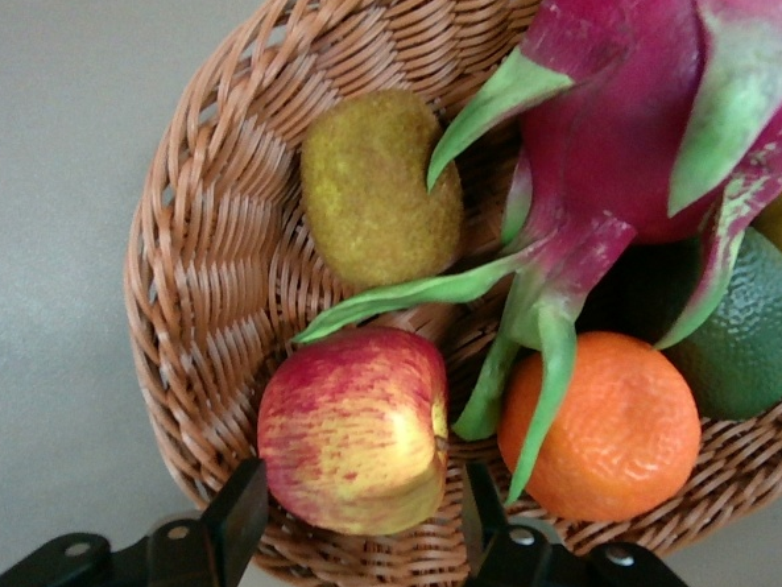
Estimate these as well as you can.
Check whether the basket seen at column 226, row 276 lies right of the TCP. -> No.
Which gripper-frame move puts the fingers right at the apple? Use m. Round it. -> left: 0.00, up: 0.03, back: 0.01
To aim straight at the basket, how far up or down in the end effector's frame should the gripper travel? Use m. Round it. -> up: 0.07
Compute the depth of the basket in camera coordinates. Use m. Round it. Digits only. -> 0.18
